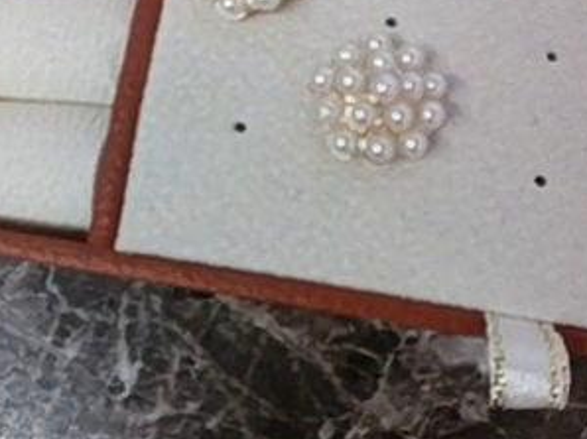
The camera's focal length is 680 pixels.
> The point at (521, 235) is less than 20 cm from camera, true? (Y/N)
Y
> What's the depth of the point at (343, 126) in this frame?
6.9 cm
> In three-dimensional space, how far apart are the point at (87, 361) and the point at (42, 140)?
3.5 cm
> What depth does the camera see the point at (87, 361) at?
9.2 cm
